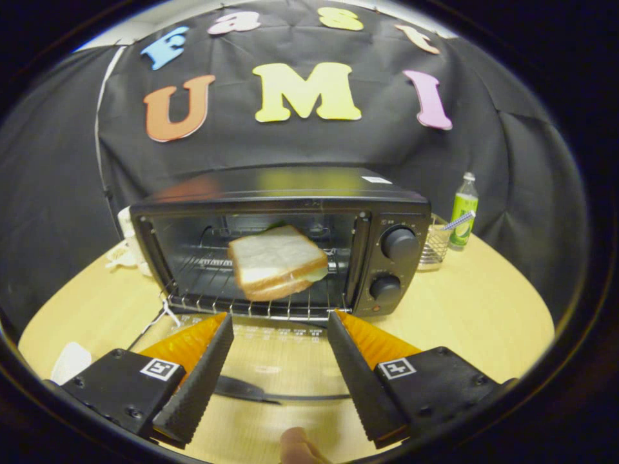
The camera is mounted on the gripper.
* **the point at 151,372 observed depth (centimeters):** 4.6
* **camera depth of the point at 245,143 (centimeters):** 59.9
* **camera depth of the point at 363,293 (centimeters):** 22.9
* **the point at 276,287 or the point at 375,320 in front:** point at 276,287
* **the point at 304,337 depth (centimeters):** 23.8
